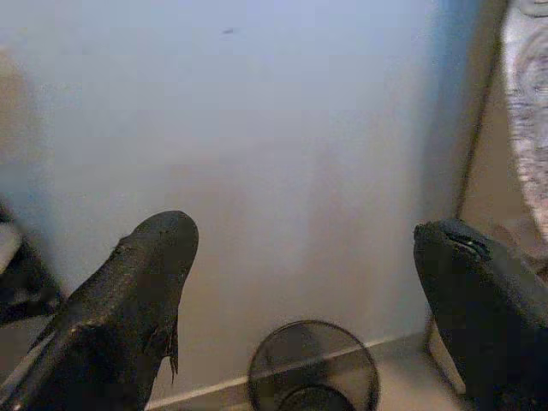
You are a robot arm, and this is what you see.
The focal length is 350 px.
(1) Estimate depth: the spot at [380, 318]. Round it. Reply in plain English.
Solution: Judging by eye, the spot at [380, 318] is 85cm from the camera.
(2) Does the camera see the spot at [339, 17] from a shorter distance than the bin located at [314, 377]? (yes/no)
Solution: yes
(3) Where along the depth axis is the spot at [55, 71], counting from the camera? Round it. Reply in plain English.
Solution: The camera is separated from the spot at [55, 71] by 44cm.
